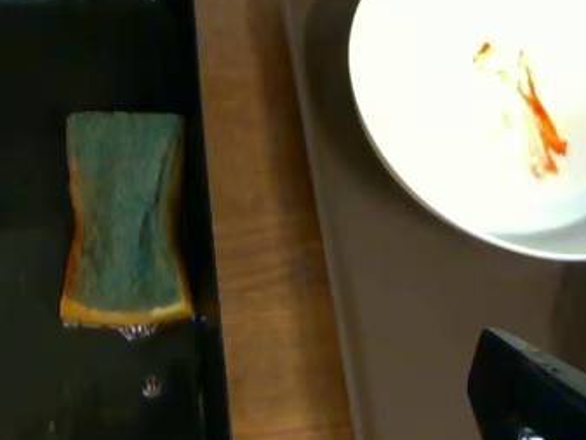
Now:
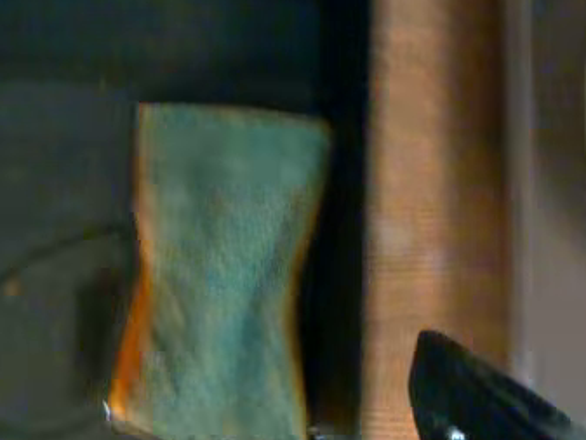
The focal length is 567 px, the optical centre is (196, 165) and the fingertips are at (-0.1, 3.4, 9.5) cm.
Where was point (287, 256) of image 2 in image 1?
[163, 192]
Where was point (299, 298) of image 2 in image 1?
[176, 221]
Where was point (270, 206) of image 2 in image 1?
[149, 162]
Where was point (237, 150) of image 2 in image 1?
[125, 130]
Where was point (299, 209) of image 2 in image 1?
[167, 162]
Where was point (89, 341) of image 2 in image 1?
[48, 284]
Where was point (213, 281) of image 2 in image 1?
[117, 210]
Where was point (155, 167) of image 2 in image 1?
[76, 148]
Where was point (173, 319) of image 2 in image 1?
[94, 237]
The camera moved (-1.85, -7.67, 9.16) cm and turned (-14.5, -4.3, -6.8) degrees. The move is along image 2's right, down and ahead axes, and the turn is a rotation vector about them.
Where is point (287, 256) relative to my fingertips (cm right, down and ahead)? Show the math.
In image 1: (163, 192)
Lens distortion: small
With the camera's turn undone = (163, 192) rotated by (14.5, 4.3, 6.8) degrees = (211, 46)
Shift in y = 46 - 256 = -210 px
Pixels from centre = 46 - 165 = -119 px
Depth = (focal length · move down - pixels from centre · move ahead) / shift = (567 · (-7.67) - (-119) · 9.16) / (-210) = (-4348.89 - (-1090.04)) / (-210) = -3258.85 / (-210) = 15.5 cm
Right of the camera = (x - centre x) · depth / focal length = (287 - 196) · 15.5 / 567 = 2.5 cm
Down from the camera = (y - centre y) · depth / focal length = (256 - 165) · 15.5 / 567 = 2.5 cm
Offset = (right, down, depth) - fingertips = (2.5, 2.5, 15.5) - (-0.1, 3.4, 9.5) = (2.6, -0.9, 6.0) cm
Would closing now pinch that exact spot? no
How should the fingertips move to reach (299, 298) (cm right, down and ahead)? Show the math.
In image 1: (176, 221)
Lens distortion: small
With the camera's turn undone = (176, 221) rotated by (14.5, 4.3, 6.8) degrees = (221, 77)
Shift in y = 77 - 298 = -221 px
Pixels from centre = 77 - 165 = -88 px
Depth = (focal length · move down - pixels from centre · move ahead) / shift = (567 · (-7.67) - (-88) · 9.16) / (-221) = (-4348.89 - (-806.08)) / (-221) = -3542.81 / (-221) = 16.0 cm
Right of the camera = (x - centre x) · depth / focal length = (299 - 196) · 16.0 / 567 = 2.9 cm
Down from the camera = (y - centre y) · depth / focal length = (298 - 165) · 16.0 / 567 = 3.8 cm
Offset = (right, down, depth) - fingertips = (2.9, 3.8, 16.0) - (-0.1, 3.4, 9.5) = (3.0, 0.4, 6.5) cm
Would closing now pinch that exact spot? no
